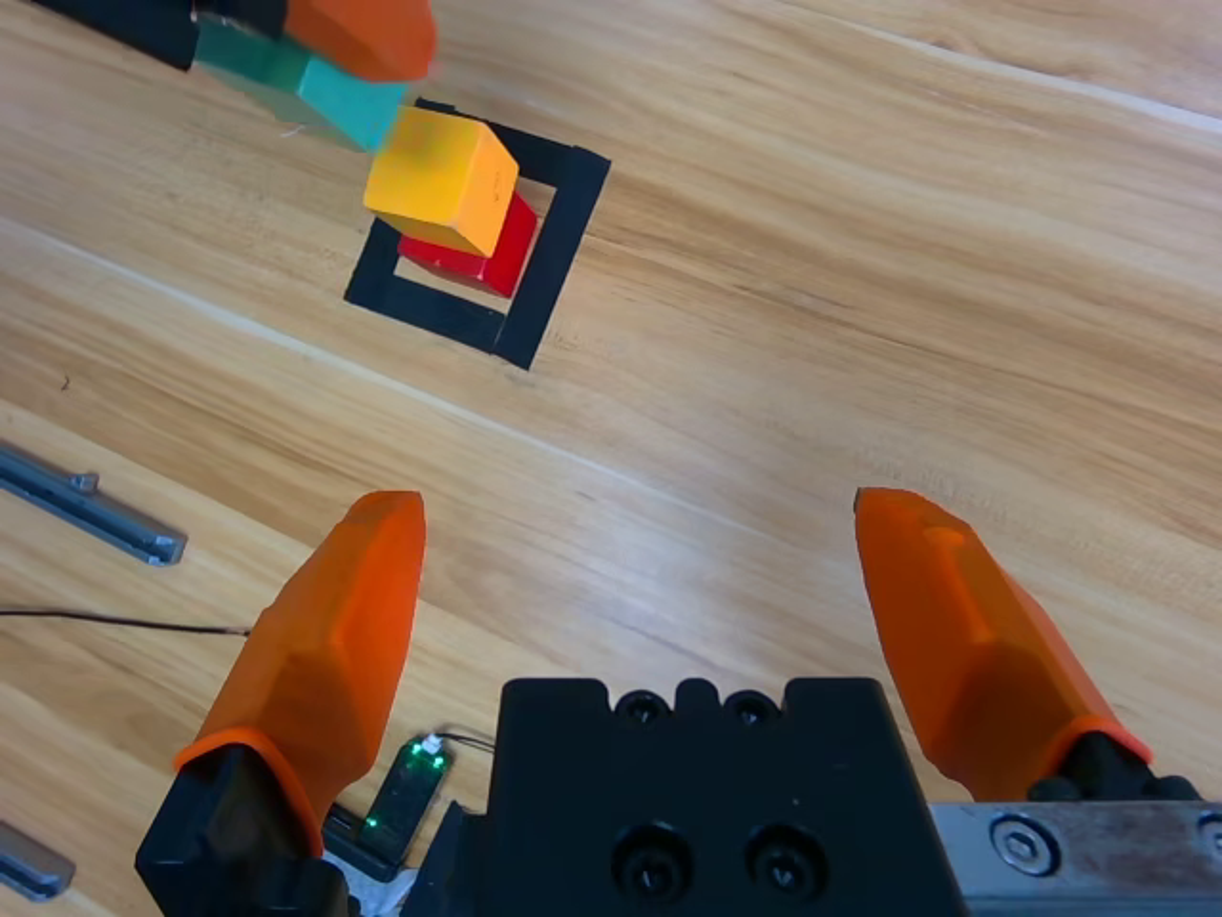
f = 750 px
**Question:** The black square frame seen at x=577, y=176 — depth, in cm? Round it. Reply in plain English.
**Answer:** Depth: 34 centimeters.

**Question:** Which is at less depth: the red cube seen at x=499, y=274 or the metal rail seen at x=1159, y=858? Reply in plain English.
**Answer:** The metal rail is nearer the lens.

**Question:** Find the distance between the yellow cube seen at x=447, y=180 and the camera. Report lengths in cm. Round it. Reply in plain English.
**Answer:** Estimated at 26 centimeters.

